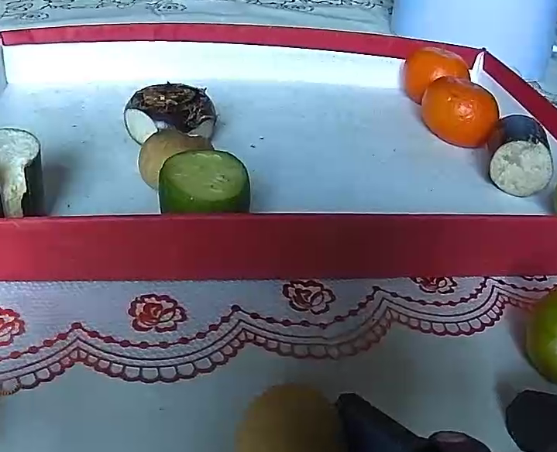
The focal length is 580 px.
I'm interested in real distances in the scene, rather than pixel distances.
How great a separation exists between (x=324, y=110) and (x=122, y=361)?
202 mm

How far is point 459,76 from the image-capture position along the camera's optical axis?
331 mm

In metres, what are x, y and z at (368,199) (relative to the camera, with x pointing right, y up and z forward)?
(0.040, 0.012, 0.254)

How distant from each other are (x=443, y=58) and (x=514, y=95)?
0.167ft

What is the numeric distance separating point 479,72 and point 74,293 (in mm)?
305

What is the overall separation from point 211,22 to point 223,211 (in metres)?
0.31

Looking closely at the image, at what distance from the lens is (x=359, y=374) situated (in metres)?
0.18

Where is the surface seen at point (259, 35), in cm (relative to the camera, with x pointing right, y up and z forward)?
(-0.8, 11.5, 33.8)

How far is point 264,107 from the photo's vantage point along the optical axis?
31.8cm

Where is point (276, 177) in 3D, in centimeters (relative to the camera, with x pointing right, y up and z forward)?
(0.0, 2.2, 26.1)

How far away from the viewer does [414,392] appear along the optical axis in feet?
0.57

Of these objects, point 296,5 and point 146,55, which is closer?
point 146,55

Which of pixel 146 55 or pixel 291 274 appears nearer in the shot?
pixel 291 274

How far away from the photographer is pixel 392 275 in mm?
211

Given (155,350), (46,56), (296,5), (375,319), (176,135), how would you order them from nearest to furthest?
(155,350) < (375,319) < (176,135) < (46,56) < (296,5)

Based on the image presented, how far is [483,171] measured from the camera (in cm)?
29.1

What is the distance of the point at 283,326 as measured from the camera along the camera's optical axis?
189mm

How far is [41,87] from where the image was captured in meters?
0.32

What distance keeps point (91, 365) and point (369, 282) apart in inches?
4.03

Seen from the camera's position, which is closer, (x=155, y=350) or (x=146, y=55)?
(x=155, y=350)

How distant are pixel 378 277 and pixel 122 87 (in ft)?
0.64

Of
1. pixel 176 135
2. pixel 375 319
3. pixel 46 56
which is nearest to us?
pixel 375 319

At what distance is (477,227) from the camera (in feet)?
0.65
